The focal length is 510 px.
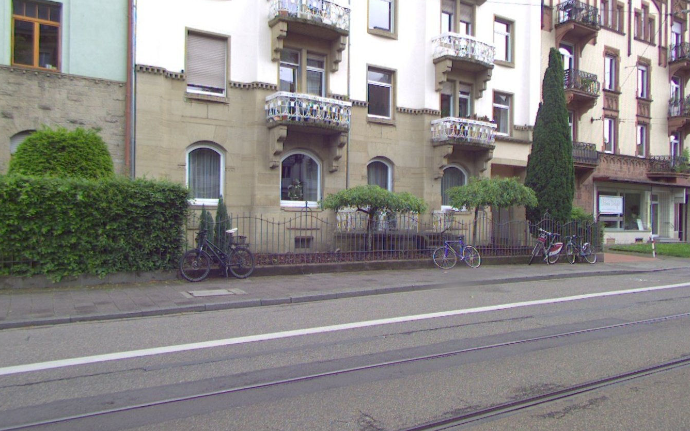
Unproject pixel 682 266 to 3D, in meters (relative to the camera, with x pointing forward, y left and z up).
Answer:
(17.29, -11.07, -1.59)

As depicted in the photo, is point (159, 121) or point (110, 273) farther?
point (159, 121)

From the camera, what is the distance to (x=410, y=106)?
21.9 metres

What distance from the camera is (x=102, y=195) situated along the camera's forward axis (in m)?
9.70

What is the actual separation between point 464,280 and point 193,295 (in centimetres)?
631

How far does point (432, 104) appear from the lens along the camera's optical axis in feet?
73.0

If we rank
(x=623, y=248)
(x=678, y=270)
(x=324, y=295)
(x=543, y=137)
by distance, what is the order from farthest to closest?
1. (x=623, y=248)
2. (x=543, y=137)
3. (x=678, y=270)
4. (x=324, y=295)

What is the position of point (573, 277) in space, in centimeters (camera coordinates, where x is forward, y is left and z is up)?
(1303, -568, -151)

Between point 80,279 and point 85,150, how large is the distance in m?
2.74

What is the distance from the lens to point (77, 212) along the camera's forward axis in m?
9.54

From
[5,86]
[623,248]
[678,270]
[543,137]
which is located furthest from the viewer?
[623,248]

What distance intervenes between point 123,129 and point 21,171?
6332 millimetres

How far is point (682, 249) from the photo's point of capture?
22.8 m

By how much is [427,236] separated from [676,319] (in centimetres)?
1070

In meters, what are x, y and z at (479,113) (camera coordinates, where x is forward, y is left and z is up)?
(22.13, -5.74, 4.19)

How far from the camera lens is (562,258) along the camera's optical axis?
57.4 ft

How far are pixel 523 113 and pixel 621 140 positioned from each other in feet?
29.7

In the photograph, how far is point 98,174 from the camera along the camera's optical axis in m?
9.95

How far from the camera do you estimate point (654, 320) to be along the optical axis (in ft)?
25.2

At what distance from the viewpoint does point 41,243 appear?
30.3ft

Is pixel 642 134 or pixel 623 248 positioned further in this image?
pixel 642 134

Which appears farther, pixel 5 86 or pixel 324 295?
pixel 5 86

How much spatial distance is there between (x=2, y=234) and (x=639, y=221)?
34026mm
